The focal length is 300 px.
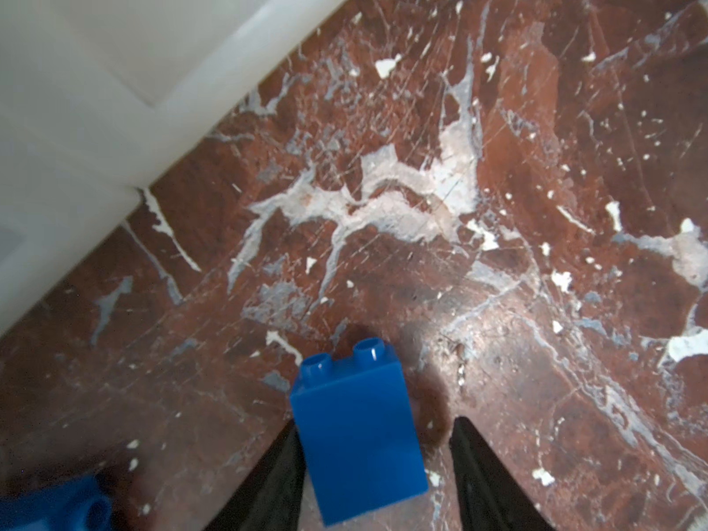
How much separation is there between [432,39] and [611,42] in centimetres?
6.1

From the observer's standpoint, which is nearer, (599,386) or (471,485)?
(471,485)

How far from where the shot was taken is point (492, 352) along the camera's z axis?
0.325 ft

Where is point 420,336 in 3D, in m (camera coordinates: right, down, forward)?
(0.023, 0.022, 0.098)

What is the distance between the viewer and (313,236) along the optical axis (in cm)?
9.5

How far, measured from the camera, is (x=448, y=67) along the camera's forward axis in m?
0.091

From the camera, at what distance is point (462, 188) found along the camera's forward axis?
94 millimetres

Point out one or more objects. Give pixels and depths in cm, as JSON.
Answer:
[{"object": "blue lego", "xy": [356, 437], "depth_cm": 8.3}]

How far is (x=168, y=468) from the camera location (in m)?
0.100

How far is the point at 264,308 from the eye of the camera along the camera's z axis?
0.316ft

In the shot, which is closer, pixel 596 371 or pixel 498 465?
pixel 498 465

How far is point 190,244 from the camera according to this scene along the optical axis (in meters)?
0.094

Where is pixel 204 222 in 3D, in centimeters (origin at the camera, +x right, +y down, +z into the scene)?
(-4.4, -1.2, 9.4)

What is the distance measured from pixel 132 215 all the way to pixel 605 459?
0.585ft

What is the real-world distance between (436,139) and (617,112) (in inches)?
2.51

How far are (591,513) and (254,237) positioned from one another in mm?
154

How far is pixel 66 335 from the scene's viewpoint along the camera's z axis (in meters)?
0.096
